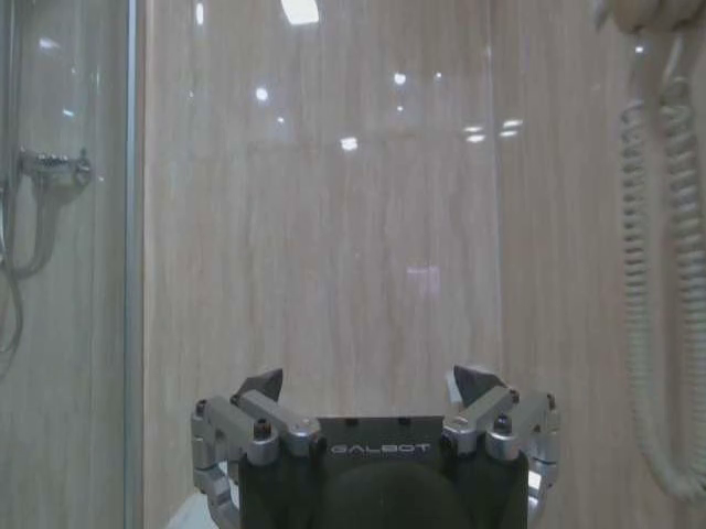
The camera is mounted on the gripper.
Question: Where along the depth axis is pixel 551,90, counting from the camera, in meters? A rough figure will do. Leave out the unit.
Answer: 0.59

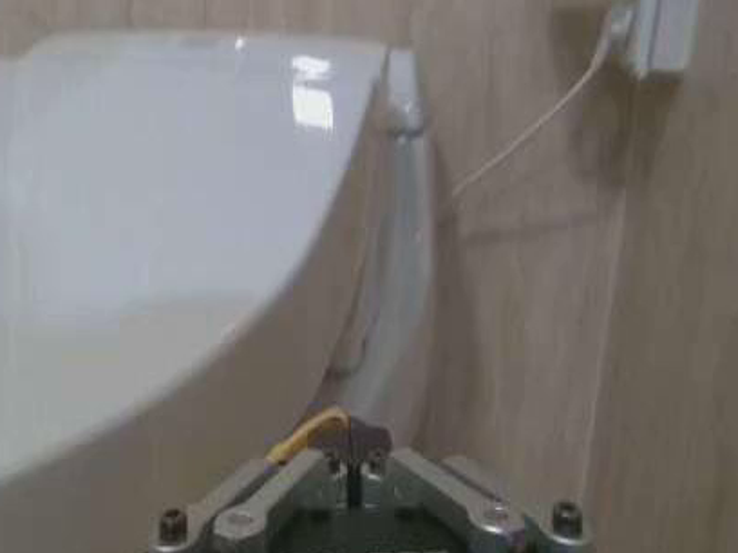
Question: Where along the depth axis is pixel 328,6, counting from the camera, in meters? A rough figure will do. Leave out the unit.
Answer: 0.74

